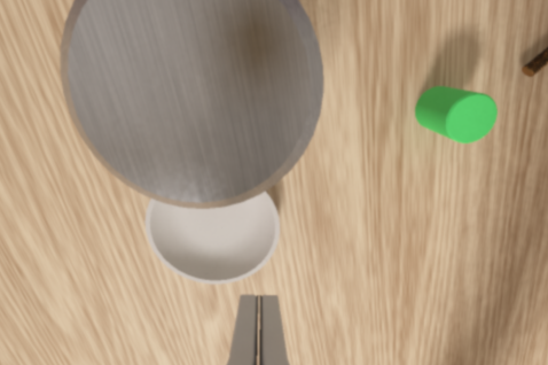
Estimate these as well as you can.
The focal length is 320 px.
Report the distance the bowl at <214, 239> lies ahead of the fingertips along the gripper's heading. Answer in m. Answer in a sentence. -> Along where the gripper points, the separation between its tips and the bowl at <214, 239> is 0.089 metres.
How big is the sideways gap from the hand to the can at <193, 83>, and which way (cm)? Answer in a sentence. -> The off-center distance of the can at <193, 83> from the gripper centerline is 1.5 centimetres left.
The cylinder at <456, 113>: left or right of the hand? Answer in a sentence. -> Measured against the claw, the cylinder at <456, 113> lies right.
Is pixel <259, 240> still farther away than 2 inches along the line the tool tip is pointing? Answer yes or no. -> yes
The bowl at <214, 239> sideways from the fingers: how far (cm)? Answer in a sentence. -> With respect to the gripper tips, the lateral displacement of the bowl at <214, 239> is 3.2 centimetres left.
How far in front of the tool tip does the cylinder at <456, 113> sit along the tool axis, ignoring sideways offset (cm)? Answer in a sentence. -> The approach-axis offset between the TCP and the cylinder at <456, 113> is 5.9 centimetres.
